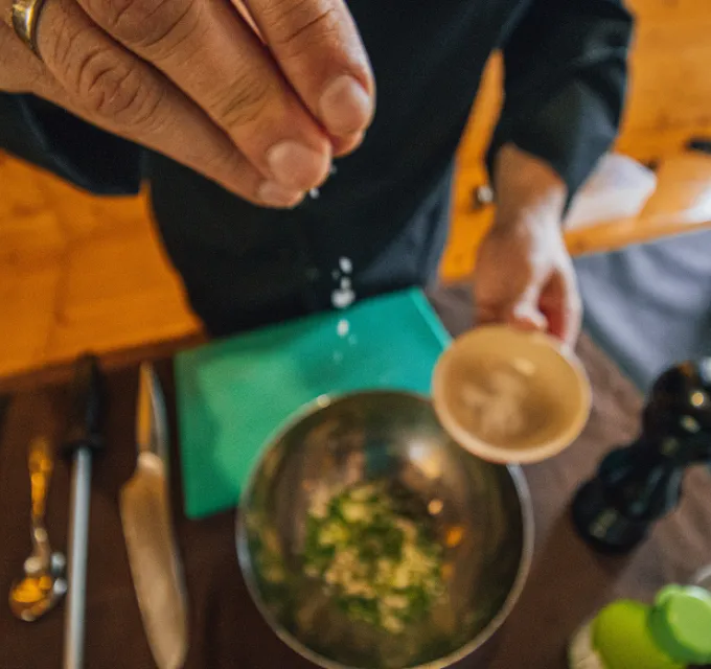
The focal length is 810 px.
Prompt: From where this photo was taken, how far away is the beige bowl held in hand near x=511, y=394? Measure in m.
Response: Approximately 0.673 metres.

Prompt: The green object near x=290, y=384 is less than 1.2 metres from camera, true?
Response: Yep.

